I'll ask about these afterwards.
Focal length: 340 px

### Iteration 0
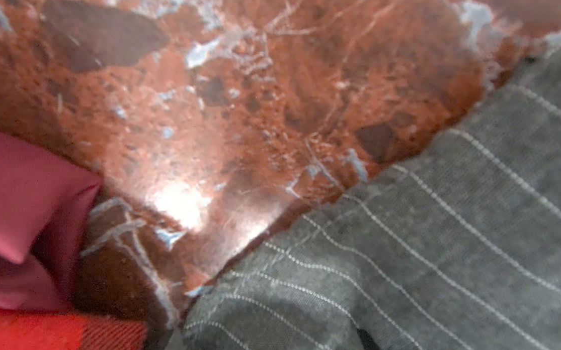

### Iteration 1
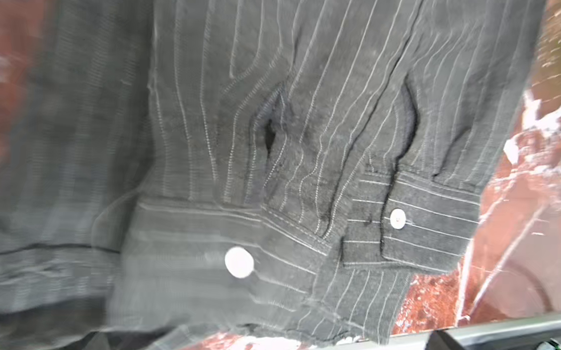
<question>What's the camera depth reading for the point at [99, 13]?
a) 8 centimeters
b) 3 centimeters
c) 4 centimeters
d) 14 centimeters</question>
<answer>d</answer>
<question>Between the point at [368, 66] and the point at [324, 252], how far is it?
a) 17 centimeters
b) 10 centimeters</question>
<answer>b</answer>
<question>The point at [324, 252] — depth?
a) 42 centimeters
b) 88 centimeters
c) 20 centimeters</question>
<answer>c</answer>
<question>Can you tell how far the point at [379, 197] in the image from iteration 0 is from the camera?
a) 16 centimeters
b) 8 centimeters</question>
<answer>b</answer>
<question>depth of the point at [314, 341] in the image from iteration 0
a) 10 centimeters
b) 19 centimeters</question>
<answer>a</answer>

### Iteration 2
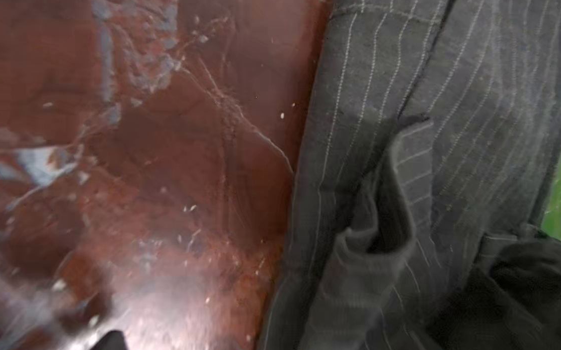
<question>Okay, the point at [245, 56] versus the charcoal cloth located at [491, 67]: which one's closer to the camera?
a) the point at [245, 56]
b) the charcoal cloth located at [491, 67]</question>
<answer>a</answer>

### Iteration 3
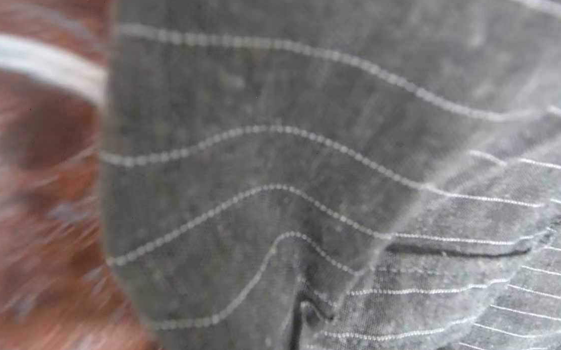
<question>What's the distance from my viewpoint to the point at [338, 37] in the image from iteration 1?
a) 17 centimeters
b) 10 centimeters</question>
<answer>a</answer>
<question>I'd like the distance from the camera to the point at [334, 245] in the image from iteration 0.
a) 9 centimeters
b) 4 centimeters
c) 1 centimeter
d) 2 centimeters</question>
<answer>a</answer>
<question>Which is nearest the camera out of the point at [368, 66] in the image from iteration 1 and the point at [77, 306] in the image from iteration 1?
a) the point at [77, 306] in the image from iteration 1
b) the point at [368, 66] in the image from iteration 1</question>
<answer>a</answer>
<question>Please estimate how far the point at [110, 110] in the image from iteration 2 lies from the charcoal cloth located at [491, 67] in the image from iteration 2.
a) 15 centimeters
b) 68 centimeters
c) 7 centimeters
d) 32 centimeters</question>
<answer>a</answer>
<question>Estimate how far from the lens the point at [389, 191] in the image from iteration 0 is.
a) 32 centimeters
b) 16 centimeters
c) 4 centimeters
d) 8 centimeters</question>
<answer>d</answer>
